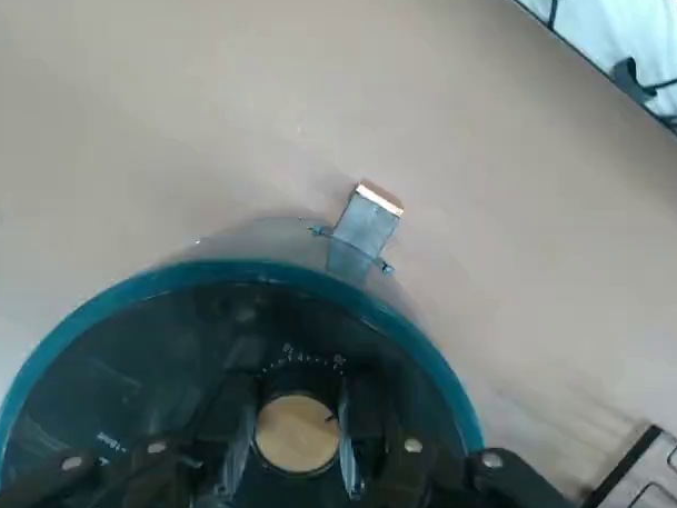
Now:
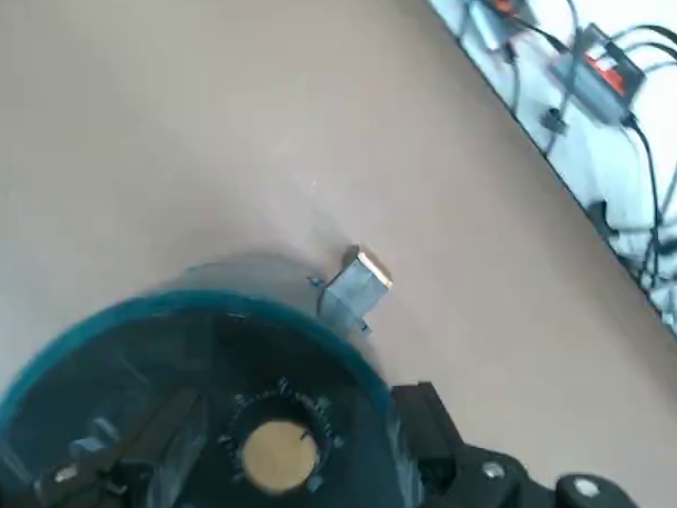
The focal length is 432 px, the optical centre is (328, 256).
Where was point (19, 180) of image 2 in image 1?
[0, 206]
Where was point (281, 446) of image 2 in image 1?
[300, 421]
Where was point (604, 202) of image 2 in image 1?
[630, 60]
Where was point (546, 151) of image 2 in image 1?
[549, 21]
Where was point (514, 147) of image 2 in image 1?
[510, 25]
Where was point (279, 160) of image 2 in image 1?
[254, 112]
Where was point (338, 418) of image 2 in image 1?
[363, 373]
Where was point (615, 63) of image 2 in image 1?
out of view
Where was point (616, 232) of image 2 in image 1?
[653, 92]
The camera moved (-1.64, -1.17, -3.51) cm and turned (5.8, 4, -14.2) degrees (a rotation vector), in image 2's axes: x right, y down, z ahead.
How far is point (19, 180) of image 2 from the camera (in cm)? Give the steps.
In image 1: (0, 206)
Lens distortion: small
With the camera's turn undone = (0, 206) rotated by (-5.8, -4, 14.2) degrees = (-26, 162)
Shift in x = -26 - 19 = -45 px
Pixels from centre = -26 - 328 = -354 px
Depth = (focal length * move right - pixels from centre * move ahead) / shift = (432 * (-1.64) - (-354) * (-3.51)) / (-45) = (-708.48 - 1242.54) / (-45) = -1951.02 / (-45) = 43.4 cm
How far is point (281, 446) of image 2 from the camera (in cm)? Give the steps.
In image 1: (300, 421)
Lens distortion: small
With the camera's turn undone = (300, 421) rotated by (-5.8, -4, 14.2) degrees = (220, 458)
Shift in x = 220 - 281 = -61 px
Pixels from centre = 220 - 328 = -108 px
Depth = (focal length * move right - pixels from centre * move ahead) / shift = (432 * (-1.64) - (-108) * (-3.51)) / (-61) = (-708.48 - 379.08) / (-61) = -1087.56 / (-61) = 17.8 cm
